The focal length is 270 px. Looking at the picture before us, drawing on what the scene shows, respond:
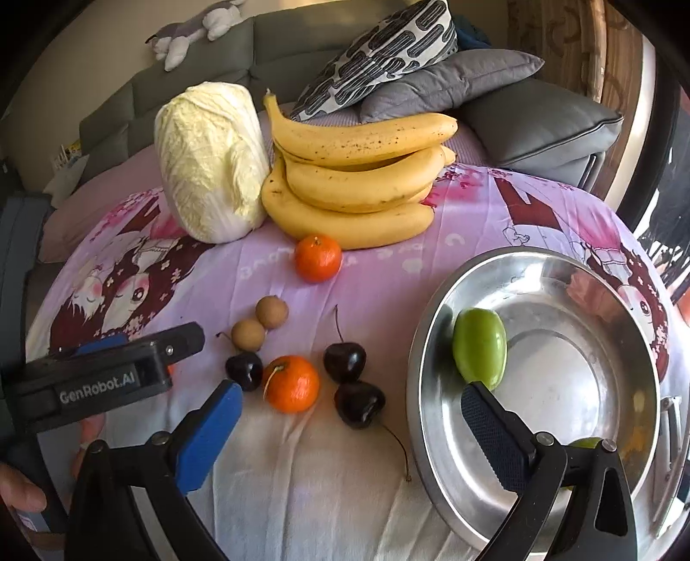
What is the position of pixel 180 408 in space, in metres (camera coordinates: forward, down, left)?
(0.162, 0.079, 0.130)

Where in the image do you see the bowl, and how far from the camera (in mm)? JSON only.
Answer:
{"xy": [431, 414], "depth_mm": 138}

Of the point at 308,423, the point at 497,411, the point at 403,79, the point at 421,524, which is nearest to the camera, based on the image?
the point at 497,411

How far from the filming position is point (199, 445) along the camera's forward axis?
67mm

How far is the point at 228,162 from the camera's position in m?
0.17

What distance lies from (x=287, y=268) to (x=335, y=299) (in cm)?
5.7

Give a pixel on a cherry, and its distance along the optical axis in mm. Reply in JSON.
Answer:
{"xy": [359, 404], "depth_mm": 143}

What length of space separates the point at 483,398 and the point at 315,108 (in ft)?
1.90

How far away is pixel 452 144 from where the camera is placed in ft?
1.27

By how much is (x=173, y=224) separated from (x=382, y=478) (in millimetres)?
391

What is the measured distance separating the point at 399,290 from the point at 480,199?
0.603ft

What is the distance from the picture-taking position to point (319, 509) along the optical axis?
0.396 feet

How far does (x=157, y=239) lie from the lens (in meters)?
0.29

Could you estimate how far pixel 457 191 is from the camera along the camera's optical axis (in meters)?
0.29

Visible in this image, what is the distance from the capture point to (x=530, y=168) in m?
0.33

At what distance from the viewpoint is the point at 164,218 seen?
12.69 inches

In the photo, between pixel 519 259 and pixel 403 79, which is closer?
pixel 519 259

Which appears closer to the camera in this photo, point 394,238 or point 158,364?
point 158,364

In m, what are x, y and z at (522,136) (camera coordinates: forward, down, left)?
(0.306, -0.282, -0.289)
